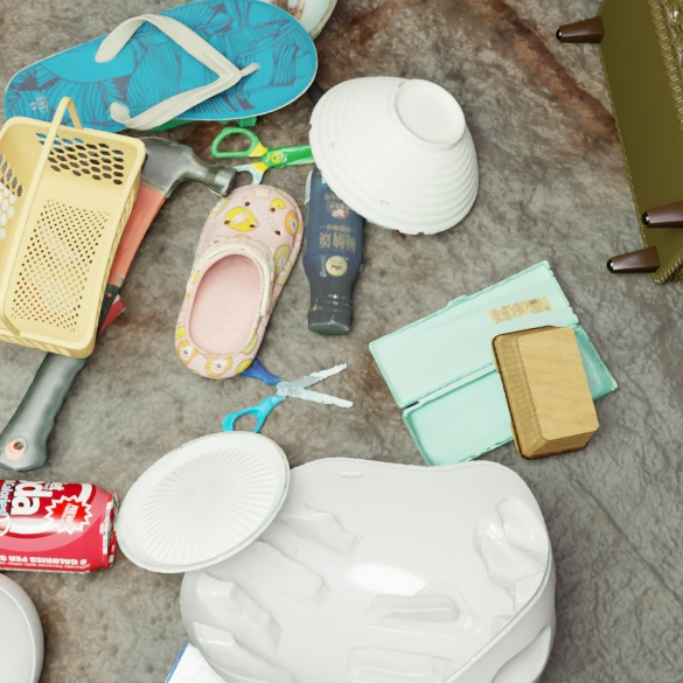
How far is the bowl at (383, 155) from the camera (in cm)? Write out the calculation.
Edge pixels: (312, 155), (477, 155)
Actual size across the view ≈ 15.3 cm
Size in pixels = 477 - 312 = 165 px
Focal length ≈ 1070 px
Distance from the camera = focal length × actual size / size in pixels = 1070 × 15.3 / 165 = 99.2 cm
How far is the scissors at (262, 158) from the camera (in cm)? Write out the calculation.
Edge pixels: (216, 135), (314, 162)
Actual size across the view ≈ 9.9 cm
Size in pixels = √((314 - 216)² + (162 - 135)²) = 102 px
Distance from the camera = focal length × actual size / size in pixels = 1070 × 9.9 / 102 = 103.9 cm
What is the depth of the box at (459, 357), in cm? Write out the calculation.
Edge pixels: (401, 416), (581, 327)
Actual size across the view ≈ 18.1 cm
Size in pixels = √((581 - 401)² + (416 - 327)²) = 201 px
Distance from the camera = focal length × actual size / size in pixels = 1070 × 18.1 / 201 = 96.4 cm
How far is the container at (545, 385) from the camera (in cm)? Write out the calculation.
Edge pixels: (531, 329), (561, 453)
Actual size across the view ≈ 11.0 cm
Size in pixels = √((561 - 531)² + (453 - 329)²) = 128 px
Distance from the camera = focal length × actual size / size in pixels = 1070 × 11.0 / 128 = 92.0 cm
